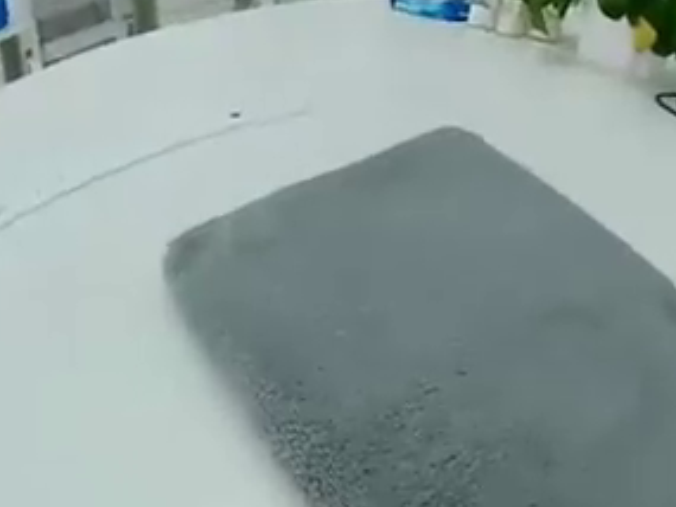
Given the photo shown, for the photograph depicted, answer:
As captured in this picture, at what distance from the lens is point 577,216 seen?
9.86 inches

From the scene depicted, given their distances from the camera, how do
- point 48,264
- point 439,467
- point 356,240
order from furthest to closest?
point 48,264 → point 356,240 → point 439,467

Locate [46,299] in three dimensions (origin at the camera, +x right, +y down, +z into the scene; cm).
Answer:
(-15.8, 1.4, 23.6)

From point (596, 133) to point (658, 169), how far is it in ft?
0.217

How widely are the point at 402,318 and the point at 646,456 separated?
10.1 centimetres

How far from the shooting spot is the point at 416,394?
155mm

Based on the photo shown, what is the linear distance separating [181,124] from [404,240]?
263mm

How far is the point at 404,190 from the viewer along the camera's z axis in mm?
271

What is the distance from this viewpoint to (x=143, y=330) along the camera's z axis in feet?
0.695

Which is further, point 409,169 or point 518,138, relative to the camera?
point 518,138

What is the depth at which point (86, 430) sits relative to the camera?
17.1cm

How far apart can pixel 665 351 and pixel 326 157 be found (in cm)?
23.9

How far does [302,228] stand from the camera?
0.804ft

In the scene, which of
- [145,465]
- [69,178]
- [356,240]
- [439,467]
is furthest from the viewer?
[69,178]

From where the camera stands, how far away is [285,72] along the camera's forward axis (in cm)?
51.1

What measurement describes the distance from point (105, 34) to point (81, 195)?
7.543 ft

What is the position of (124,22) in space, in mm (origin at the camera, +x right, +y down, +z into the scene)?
(-1101, -1167, 2135)

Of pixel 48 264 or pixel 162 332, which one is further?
pixel 48 264

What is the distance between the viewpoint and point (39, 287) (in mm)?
245

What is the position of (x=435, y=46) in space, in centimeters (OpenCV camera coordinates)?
(11.0, -27.8, 61.8)

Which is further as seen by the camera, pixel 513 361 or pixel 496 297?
pixel 496 297

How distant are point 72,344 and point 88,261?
63mm

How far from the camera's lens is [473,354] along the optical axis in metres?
0.166
